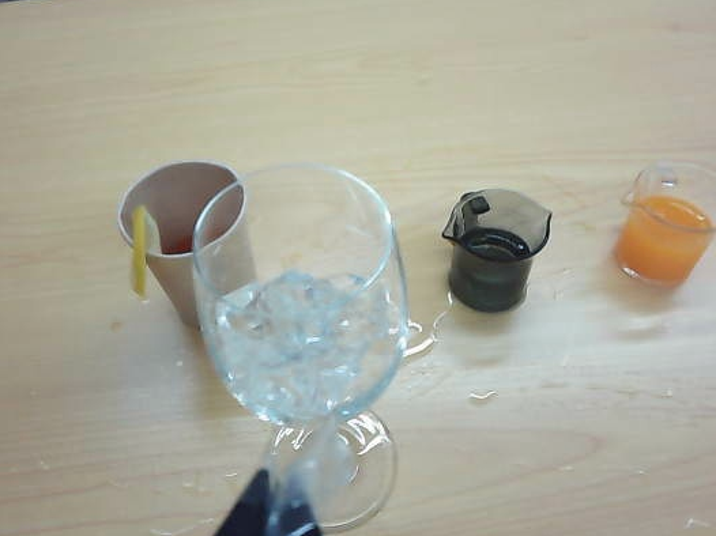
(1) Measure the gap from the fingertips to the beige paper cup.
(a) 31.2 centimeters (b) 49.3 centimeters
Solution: (a)
